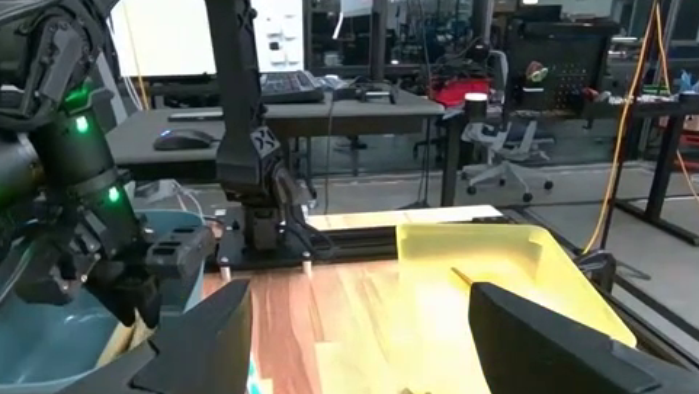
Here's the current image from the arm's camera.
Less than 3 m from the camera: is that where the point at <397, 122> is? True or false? True
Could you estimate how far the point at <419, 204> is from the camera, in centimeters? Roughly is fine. It's roughly 330 cm from the lens.
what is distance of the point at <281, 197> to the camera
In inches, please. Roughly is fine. Around 24 in.
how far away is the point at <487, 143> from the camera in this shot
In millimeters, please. Around 3572 mm.
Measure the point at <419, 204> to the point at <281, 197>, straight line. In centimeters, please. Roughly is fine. It's about 275 cm.
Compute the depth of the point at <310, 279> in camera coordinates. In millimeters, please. Maybe 597 mm.
